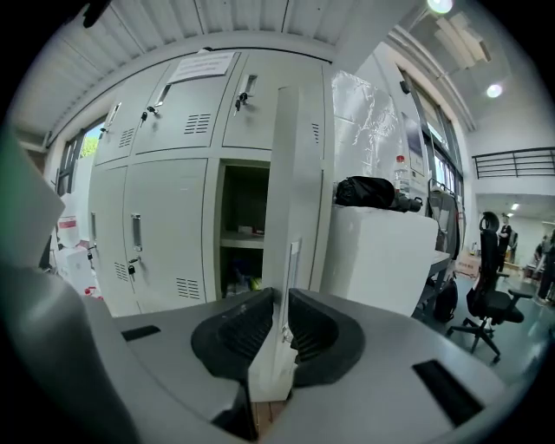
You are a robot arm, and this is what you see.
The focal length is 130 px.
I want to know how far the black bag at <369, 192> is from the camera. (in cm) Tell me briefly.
The black bag at <369, 192> appears at a camera distance of 31 centimeters.
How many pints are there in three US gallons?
24 pints
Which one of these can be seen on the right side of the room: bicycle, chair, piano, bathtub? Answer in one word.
Chair
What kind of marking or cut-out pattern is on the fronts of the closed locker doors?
Short horizontal vent slots
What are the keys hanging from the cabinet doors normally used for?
Locking and unlocking the doors
